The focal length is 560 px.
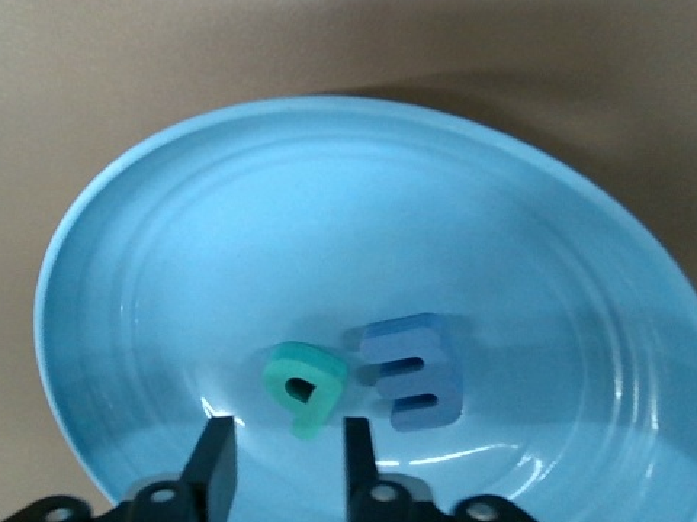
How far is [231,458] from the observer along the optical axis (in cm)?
15.9

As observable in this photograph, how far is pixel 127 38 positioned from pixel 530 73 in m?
0.107

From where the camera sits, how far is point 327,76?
0.144 m

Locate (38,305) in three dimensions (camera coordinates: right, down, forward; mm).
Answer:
(-91, 13, 162)

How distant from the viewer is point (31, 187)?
0.177 m

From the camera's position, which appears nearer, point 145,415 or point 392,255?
point 392,255

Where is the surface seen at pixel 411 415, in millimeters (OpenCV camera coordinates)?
(19, 47, 174)

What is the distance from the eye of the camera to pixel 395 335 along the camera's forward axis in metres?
0.162

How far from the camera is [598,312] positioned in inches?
5.77

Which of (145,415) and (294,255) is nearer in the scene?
(294,255)

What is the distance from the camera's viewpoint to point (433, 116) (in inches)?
4.69

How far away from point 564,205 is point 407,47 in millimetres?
54

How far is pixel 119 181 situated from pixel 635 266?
0.412ft

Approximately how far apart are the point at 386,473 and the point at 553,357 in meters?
0.070

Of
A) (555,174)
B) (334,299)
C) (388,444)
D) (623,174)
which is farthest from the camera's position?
(388,444)

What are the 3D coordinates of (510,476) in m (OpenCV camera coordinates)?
(0.050, 0.067, 0.181)

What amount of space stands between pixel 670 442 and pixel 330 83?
130mm

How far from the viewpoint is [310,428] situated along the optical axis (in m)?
0.182

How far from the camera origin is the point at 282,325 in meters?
0.173

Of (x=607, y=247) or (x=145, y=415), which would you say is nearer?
(x=607, y=247)

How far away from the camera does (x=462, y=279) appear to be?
15.5cm

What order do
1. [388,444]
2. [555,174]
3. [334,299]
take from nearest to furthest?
1. [555,174]
2. [334,299]
3. [388,444]

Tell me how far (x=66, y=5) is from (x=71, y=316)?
0.091 meters
